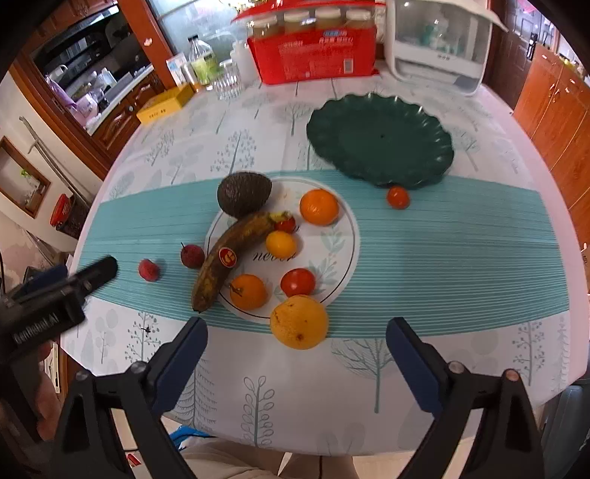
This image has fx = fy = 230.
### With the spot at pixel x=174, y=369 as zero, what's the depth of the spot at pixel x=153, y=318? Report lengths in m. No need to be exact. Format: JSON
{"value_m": 0.19}

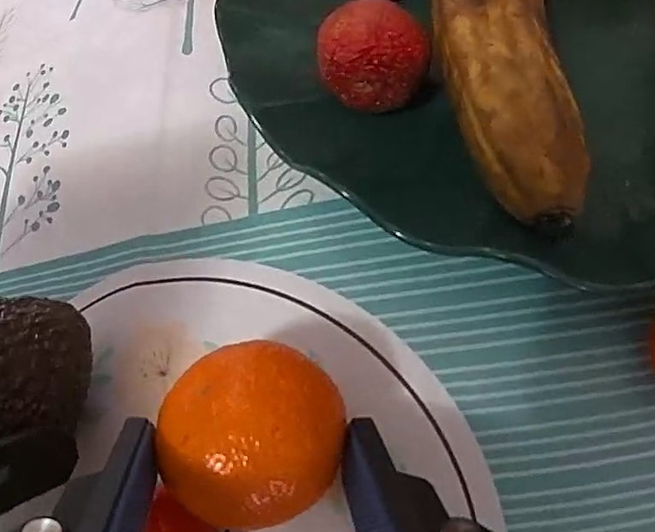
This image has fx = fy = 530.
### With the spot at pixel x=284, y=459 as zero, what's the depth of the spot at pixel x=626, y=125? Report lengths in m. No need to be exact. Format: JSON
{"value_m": 0.04}

